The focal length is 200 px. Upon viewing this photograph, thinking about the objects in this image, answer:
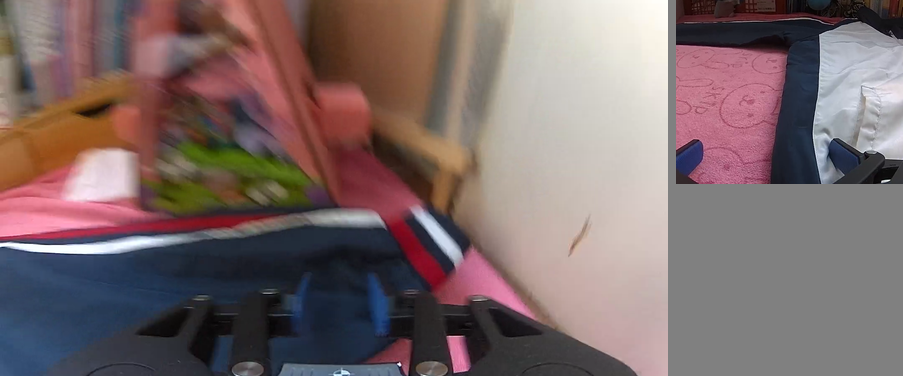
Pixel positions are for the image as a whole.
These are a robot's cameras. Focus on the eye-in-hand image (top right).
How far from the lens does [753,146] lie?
158mm

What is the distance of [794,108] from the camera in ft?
0.579

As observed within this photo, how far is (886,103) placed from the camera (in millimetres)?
181

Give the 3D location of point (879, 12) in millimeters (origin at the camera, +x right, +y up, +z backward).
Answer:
(304, 261, -568)

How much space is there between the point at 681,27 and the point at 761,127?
0.350 metres

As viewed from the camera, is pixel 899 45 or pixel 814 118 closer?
pixel 814 118

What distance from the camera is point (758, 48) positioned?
0.329 meters

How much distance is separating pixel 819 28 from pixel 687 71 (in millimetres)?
276

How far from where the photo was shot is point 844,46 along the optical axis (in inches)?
12.66

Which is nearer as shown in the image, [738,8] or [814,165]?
[814,165]

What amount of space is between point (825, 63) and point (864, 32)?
8.29 inches

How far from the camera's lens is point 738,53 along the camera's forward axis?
0.314m

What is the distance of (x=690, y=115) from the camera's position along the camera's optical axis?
0.599ft

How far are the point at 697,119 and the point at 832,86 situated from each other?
0.145m

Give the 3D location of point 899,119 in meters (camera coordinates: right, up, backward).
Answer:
(0.103, -0.025, -0.163)

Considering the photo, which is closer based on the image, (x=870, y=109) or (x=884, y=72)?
(x=870, y=109)

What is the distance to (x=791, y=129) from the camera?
155 mm
